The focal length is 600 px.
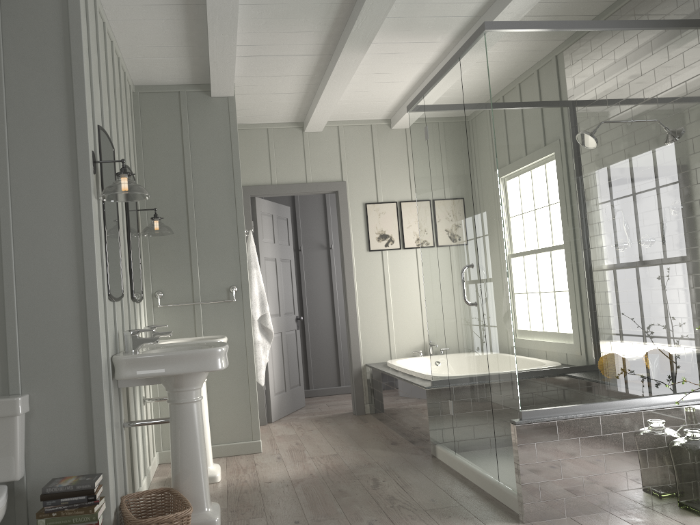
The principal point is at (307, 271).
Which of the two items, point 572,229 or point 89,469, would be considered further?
point 572,229

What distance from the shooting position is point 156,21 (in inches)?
139

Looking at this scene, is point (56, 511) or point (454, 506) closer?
point (56, 511)

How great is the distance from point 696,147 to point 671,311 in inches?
33.0

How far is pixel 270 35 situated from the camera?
3823 mm

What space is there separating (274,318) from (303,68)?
7.83ft

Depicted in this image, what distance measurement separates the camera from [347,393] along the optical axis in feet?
22.7

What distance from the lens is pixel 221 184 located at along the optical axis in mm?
4552

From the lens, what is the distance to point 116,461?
2.80 m

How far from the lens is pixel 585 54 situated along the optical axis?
2985mm

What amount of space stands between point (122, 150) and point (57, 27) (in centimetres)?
112

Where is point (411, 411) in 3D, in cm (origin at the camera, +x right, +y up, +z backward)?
(75, -100, -434)

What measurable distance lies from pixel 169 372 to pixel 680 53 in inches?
118

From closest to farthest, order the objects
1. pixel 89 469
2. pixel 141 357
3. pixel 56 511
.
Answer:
pixel 56 511
pixel 89 469
pixel 141 357

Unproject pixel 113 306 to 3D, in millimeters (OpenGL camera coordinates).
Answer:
(-988, -176, -3067)

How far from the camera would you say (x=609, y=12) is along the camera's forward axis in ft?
12.4

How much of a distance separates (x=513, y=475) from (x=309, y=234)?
4.40 metres

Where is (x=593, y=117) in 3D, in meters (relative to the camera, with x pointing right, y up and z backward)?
(1.40, 0.76, -2.97)

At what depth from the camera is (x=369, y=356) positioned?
567 cm

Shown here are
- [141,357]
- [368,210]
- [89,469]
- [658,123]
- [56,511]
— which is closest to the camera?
[56,511]

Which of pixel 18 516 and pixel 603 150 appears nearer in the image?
pixel 18 516

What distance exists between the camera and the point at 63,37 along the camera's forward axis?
8.94 feet

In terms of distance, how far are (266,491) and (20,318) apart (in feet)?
5.68
